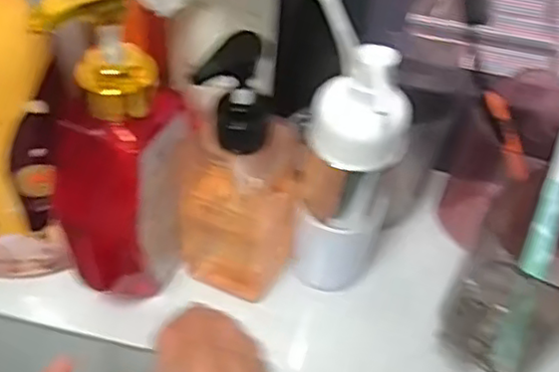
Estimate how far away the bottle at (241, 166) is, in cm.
37.5
